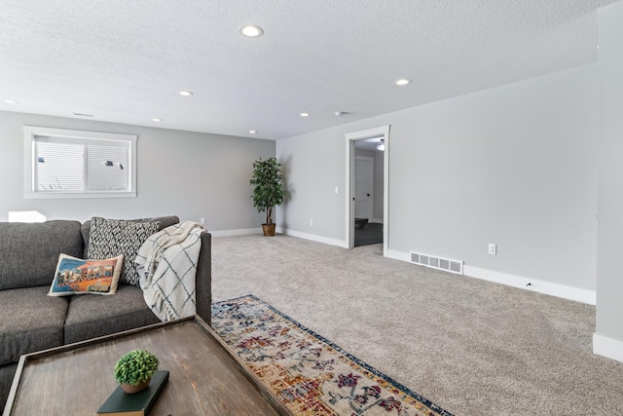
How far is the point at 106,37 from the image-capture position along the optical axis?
251 centimetres

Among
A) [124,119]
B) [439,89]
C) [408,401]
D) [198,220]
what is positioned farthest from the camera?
[198,220]

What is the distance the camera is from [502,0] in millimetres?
2031

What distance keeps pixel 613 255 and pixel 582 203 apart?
1.27 meters

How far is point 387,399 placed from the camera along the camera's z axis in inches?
64.8

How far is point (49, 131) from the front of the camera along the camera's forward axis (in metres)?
5.24

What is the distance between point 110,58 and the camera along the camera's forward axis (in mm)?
2910

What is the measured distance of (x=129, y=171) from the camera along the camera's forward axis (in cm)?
599

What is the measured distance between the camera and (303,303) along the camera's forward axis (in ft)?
9.91

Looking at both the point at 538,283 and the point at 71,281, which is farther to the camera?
the point at 538,283

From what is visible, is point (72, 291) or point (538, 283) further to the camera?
point (538, 283)

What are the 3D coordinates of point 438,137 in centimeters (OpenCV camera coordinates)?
(177, -98, 432)

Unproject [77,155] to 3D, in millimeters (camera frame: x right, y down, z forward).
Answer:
(-4210, -945, 5566)

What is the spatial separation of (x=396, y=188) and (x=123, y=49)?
12.8ft

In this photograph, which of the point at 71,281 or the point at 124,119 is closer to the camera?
the point at 71,281

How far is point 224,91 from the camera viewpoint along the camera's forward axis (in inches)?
151

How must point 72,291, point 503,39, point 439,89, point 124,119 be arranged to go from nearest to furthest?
point 72,291 < point 503,39 < point 439,89 < point 124,119

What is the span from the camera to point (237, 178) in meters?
7.27

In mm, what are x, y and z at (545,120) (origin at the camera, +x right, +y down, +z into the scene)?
(2494, -933, 3297)

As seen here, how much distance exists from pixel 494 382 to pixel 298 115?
171 inches

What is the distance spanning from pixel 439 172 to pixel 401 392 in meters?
3.30

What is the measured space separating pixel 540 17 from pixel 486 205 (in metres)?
2.15

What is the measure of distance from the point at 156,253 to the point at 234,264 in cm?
246
